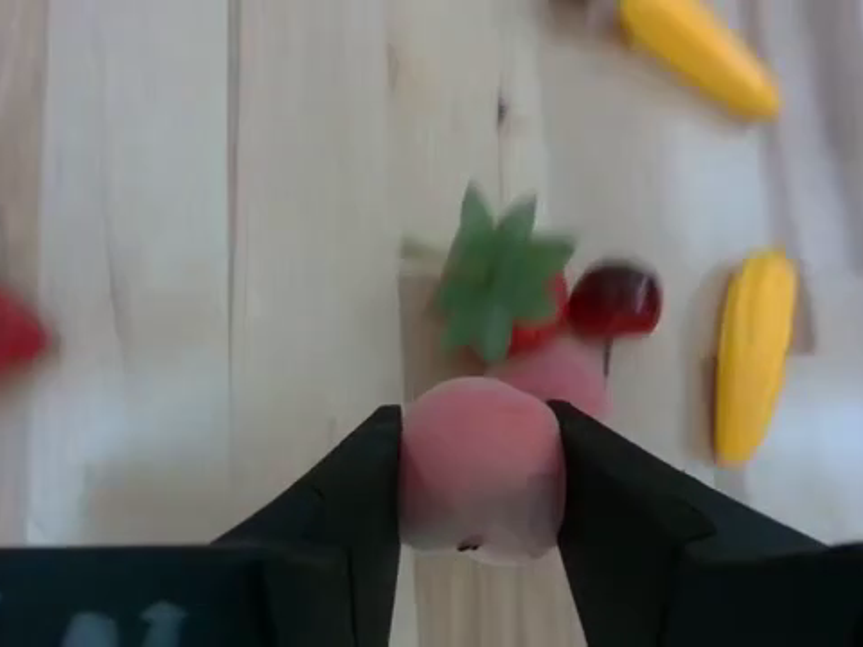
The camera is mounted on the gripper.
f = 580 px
If the gripper's lateral error is its position minus the dark cherry at pixel (617, 295)'s, with leftward positive in the camera view, is that error positive or negative?
Answer:
positive
A gripper heading camera-left to come level with the dark cherry at pixel (617, 295) halts here. Which error is this, stopped short or overshot?
Answer:
overshot
